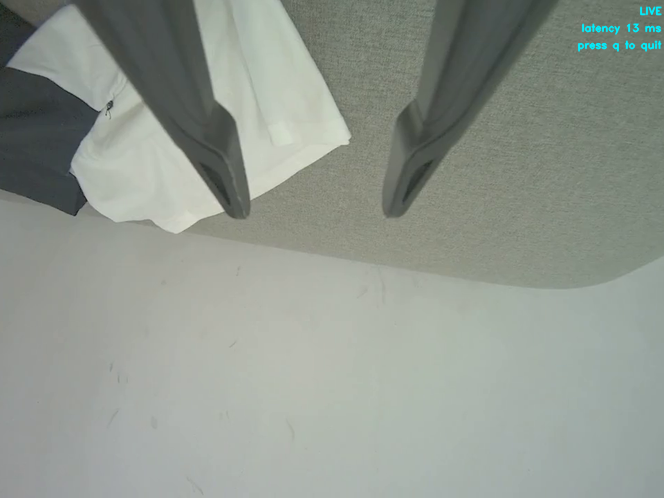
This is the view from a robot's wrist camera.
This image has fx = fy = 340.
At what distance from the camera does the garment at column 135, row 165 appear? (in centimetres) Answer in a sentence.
The estimated depth of the garment at column 135, row 165 from the camera is 30.3 centimetres.

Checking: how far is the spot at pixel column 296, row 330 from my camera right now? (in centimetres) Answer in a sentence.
The estimated depth of the spot at pixel column 296, row 330 from the camera is 56.3 centimetres.

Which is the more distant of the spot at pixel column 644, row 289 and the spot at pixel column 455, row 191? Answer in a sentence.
Checking the spot at pixel column 644, row 289 against the spot at pixel column 455, row 191, the farther from the camera turns out to be the spot at pixel column 644, row 289.

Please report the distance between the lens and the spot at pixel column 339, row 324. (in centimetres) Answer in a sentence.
Looking through the camera, the spot at pixel column 339, row 324 is about 57.7 centimetres away.

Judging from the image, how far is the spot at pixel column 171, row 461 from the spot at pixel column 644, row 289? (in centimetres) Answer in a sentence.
Taking depth into account, the spot at pixel column 171, row 461 and the spot at pixel column 644, row 289 are 87.9 centimetres apart.

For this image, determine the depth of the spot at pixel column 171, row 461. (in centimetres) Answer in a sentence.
Relative to the camera, the spot at pixel column 171, row 461 sits at a depth of 44.6 centimetres.

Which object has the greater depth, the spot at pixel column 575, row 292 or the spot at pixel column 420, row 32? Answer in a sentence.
Comparing the spot at pixel column 575, row 292 with the spot at pixel column 420, row 32, the object at greater depth is the spot at pixel column 575, row 292.

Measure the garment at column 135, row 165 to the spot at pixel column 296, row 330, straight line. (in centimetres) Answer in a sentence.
Going straight from the garment at column 135, row 165 to the spot at pixel column 296, row 330 covers 35.9 centimetres.

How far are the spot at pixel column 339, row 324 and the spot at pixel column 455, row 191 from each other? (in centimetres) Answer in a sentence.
distance from the spot at pixel column 339, row 324 to the spot at pixel column 455, row 191 is roughly 33.5 centimetres

